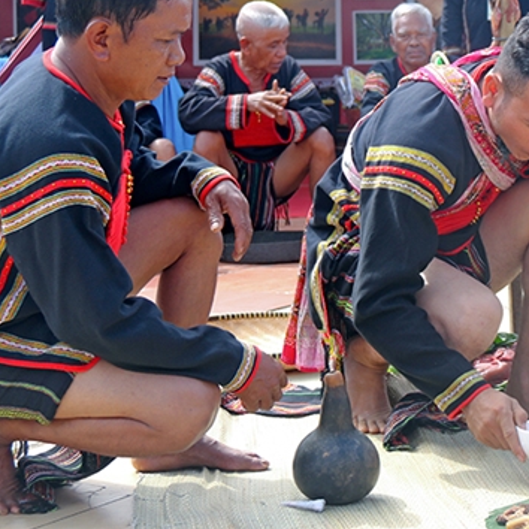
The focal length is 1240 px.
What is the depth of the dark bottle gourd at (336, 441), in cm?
260.0
